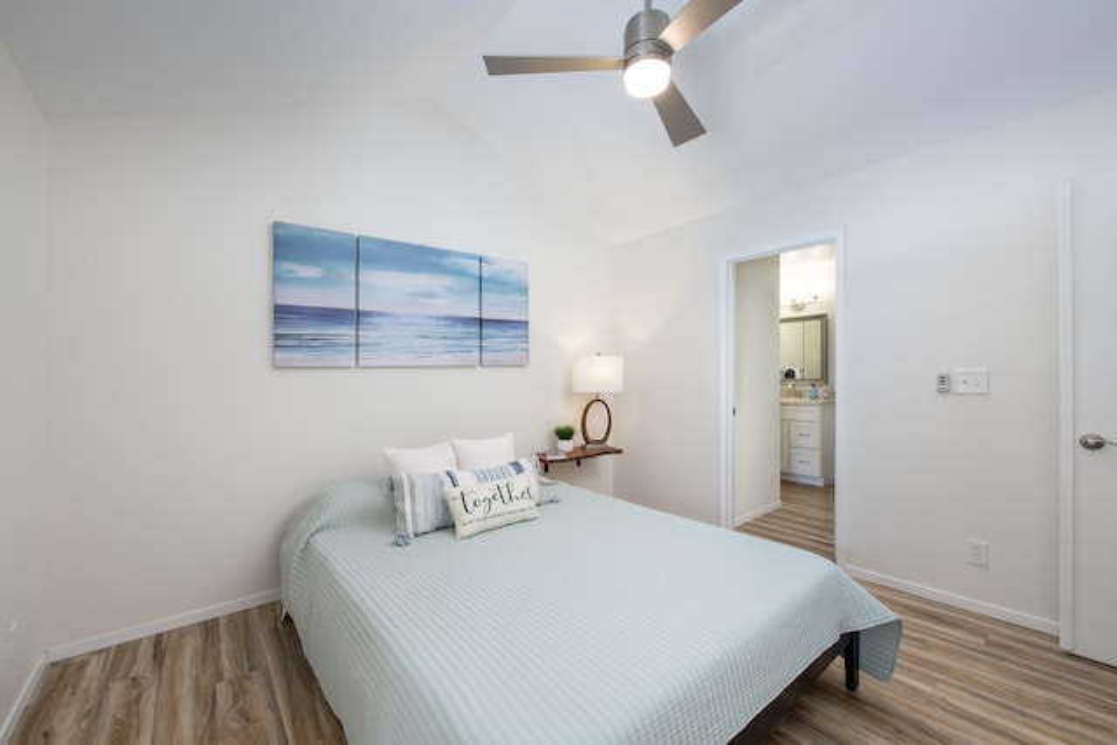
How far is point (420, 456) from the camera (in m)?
2.408
